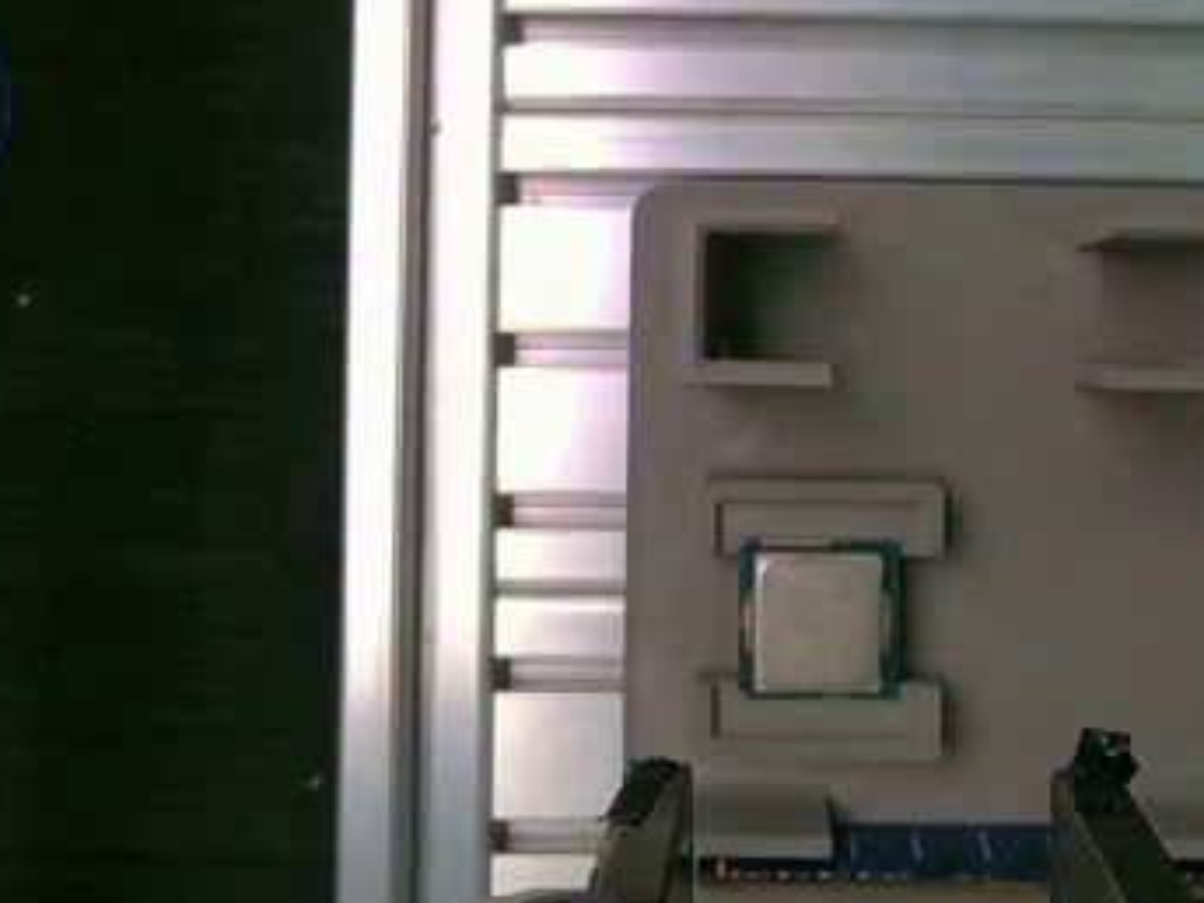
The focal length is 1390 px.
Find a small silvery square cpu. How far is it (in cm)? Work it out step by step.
Position in the image: (820, 603)
Endpoints: (743, 621), (897, 621)
Size in the image = 897 − 743 = 154 px
Actual size ≈ 3.6 cm
Depth = focal length × actual size / size in the image = 1390 × 3.6 / 154 = 32.5 cm
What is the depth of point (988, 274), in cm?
34.1
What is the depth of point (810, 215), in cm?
30.8
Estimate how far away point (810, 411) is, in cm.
33.9
